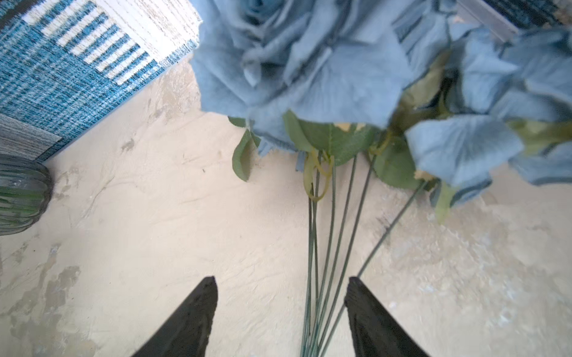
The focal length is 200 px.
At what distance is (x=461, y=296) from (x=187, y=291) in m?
0.221

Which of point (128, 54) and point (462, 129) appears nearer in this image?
point (462, 129)

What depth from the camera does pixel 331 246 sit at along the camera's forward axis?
169 mm

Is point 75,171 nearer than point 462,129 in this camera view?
No

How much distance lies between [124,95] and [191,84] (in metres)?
0.150

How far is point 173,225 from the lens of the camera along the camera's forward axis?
22.0 cm

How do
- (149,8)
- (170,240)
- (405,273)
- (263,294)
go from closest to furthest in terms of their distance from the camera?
(405,273)
(263,294)
(170,240)
(149,8)

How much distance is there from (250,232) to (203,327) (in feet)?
0.364

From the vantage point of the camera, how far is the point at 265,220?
190mm

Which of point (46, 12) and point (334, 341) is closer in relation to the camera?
point (334, 341)

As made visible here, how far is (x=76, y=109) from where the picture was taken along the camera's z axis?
309mm

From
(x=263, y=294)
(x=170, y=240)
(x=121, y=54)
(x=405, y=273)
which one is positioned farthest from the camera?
(x=121, y=54)

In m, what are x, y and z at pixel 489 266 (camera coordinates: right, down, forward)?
(0.134, 0.054, 0.140)

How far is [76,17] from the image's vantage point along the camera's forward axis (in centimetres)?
22.8

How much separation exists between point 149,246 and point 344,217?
0.208 meters

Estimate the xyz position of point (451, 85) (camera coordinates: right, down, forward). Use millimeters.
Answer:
(89, -47, 112)

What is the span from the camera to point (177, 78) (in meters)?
0.270

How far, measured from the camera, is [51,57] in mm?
248

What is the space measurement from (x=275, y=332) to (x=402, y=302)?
99mm

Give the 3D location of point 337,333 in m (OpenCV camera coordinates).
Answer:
(0.038, 0.107, 0.155)

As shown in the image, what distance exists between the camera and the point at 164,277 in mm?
208

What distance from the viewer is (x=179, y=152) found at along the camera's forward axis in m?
0.241
